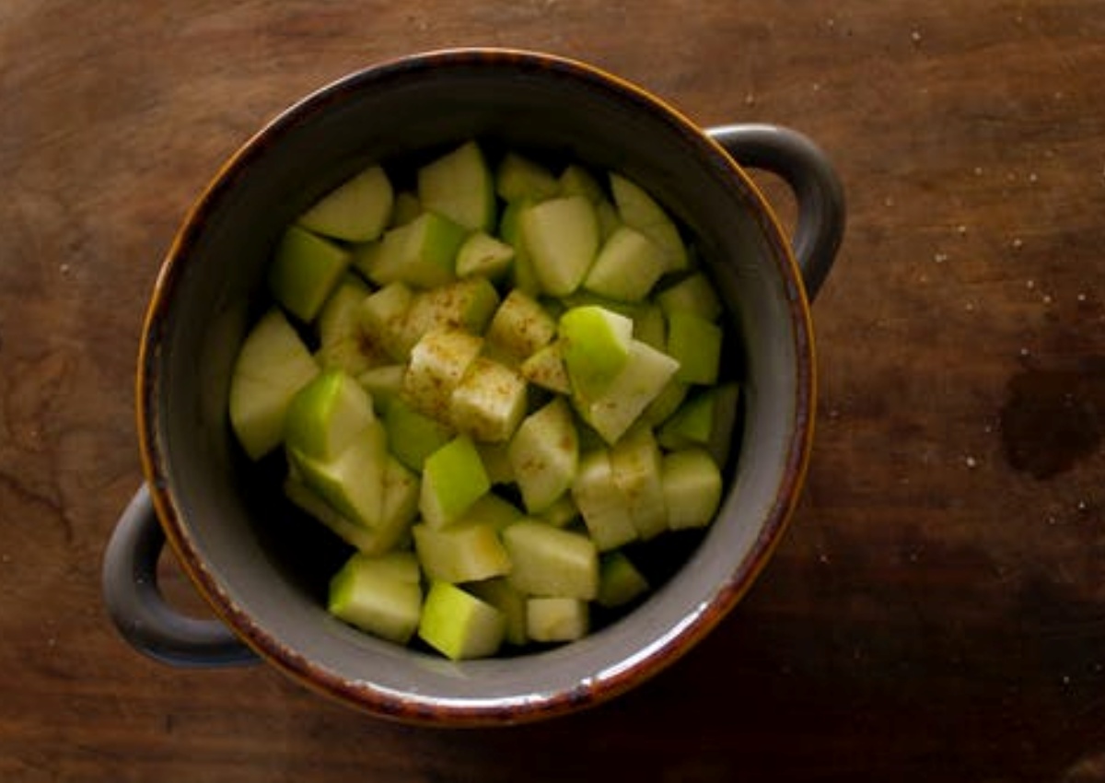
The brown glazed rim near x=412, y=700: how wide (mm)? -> 151
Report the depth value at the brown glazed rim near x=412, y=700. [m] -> 0.51
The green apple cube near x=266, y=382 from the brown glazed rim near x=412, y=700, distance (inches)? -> 4
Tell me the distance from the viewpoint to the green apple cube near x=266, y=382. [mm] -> 553
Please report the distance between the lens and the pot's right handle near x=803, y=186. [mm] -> 537
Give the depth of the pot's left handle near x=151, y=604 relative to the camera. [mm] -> 529
